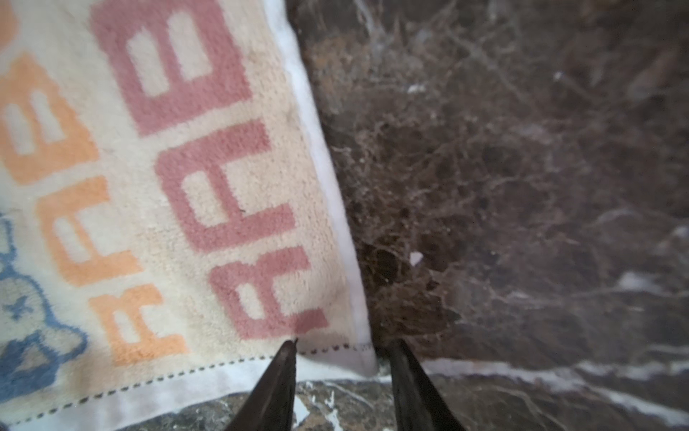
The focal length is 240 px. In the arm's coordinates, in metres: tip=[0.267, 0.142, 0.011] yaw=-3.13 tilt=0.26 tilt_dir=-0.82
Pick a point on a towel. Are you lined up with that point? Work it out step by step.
Towel: at (168, 187)
Spot straight below the gripper: (341, 346)
Error right in the picture ≈ -0.059 m
Error up in the picture ≈ 0.060 m
Picture right, in the arm's axes = (cos(yaw), sin(yaw)) = (cos(-3.13), sin(-3.13)) = (-1.000, -0.012)
Picture up, in the arm's axes = (-sin(yaw), cos(yaw)) = (0.012, -1.000)
Move = error right · picture right + error up · picture up = -0.059 · (-1.000, -0.012) + 0.060 · (0.012, -1.000) = (0.060, -0.059) m
New position = tip + move = (0.267, 0.142) + (0.060, -0.059) = (0.327, 0.083) m
Length of the move = √(0.060² + (-0.059)²) = 0.084 m
Lined up (within 0.02 m)? 0.084 ≥ 0.02, so no
